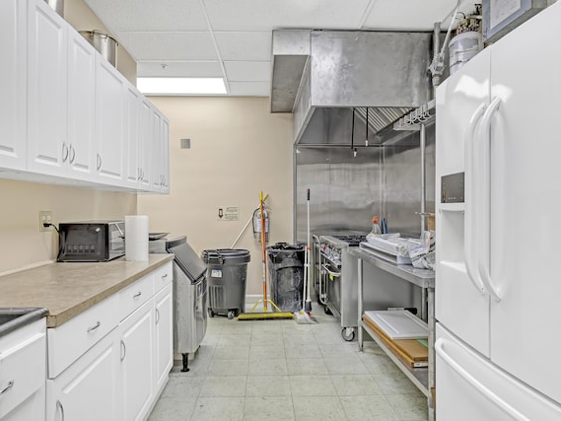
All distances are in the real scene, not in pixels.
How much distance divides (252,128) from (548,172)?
4304 mm

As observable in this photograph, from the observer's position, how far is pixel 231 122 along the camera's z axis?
196 inches

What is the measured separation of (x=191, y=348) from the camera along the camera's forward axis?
9.42 ft

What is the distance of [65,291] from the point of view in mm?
1546

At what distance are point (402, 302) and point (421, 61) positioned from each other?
7.08ft

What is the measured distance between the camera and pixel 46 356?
3.83ft

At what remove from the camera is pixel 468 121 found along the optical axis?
4.34 ft

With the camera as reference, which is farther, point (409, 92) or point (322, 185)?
point (322, 185)

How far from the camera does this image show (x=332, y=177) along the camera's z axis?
16.3 feet

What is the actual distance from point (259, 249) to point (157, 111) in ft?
7.57

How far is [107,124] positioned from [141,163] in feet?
2.18

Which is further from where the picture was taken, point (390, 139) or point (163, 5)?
point (390, 139)

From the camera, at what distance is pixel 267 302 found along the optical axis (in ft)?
14.5

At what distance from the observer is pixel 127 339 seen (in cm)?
182

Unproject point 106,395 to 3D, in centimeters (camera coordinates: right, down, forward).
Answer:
(-75, 80, 156)

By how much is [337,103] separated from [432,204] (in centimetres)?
132

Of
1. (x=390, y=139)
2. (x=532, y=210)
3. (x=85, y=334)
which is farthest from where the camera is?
(x=390, y=139)

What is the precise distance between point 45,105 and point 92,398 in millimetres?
1309

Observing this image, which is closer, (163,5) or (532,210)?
(532,210)

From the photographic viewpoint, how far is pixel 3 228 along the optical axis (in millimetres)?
1874

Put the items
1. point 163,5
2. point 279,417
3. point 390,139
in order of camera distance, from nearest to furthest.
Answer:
point 279,417
point 163,5
point 390,139

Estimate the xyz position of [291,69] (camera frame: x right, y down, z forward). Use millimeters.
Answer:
(104, -1356, 3477)

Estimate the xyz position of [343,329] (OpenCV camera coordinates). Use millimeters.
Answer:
(610, 1154, 3502)
